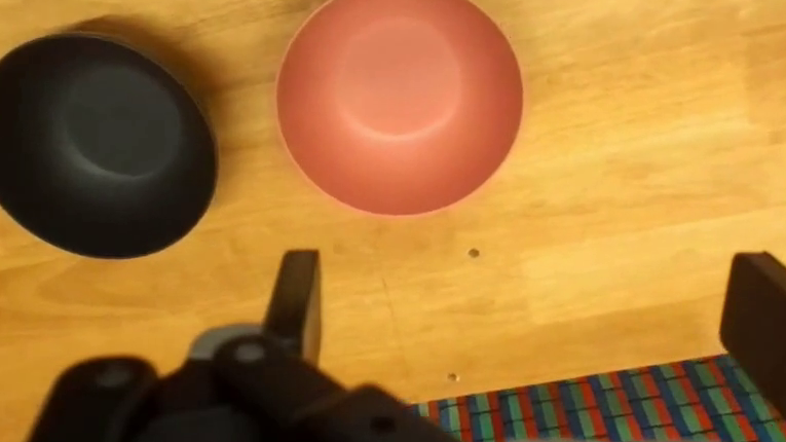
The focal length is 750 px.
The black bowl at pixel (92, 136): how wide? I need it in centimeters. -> 17.2cm or so.
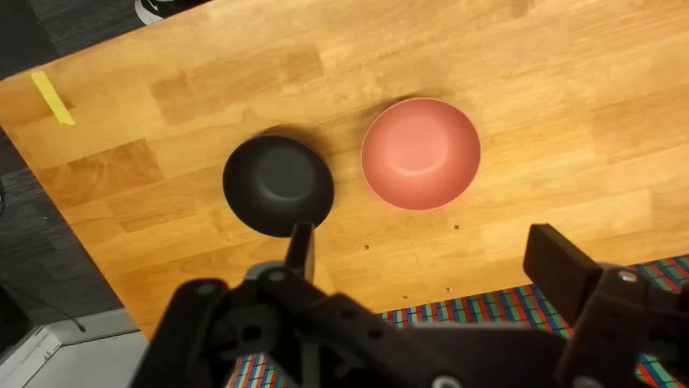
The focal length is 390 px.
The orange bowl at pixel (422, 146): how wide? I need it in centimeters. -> 16.9cm or so.
